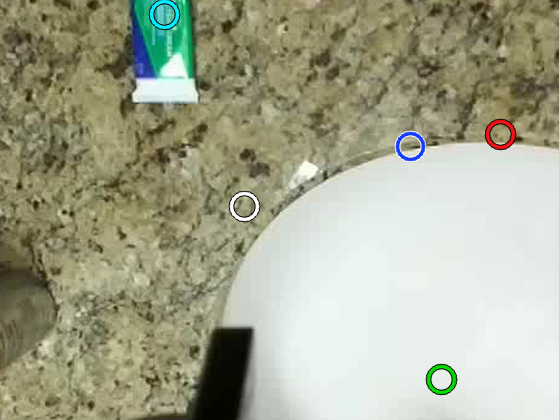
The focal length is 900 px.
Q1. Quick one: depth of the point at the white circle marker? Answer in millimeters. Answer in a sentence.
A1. I'd estimate 550 mm.

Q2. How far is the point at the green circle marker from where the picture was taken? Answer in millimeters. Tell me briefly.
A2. Roughly 549 mm.

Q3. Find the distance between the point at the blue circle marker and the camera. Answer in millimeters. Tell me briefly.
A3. About 519 mm from the camera.

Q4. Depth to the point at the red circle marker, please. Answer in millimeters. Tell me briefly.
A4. Approximately 505 mm.

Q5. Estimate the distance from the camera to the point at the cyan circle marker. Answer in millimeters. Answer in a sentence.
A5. The depth is 512 mm.

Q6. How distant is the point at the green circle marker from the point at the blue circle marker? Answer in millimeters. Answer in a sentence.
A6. They're about 147 mm apart.

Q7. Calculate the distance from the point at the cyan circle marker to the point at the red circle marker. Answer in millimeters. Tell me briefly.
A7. About 200 mm.

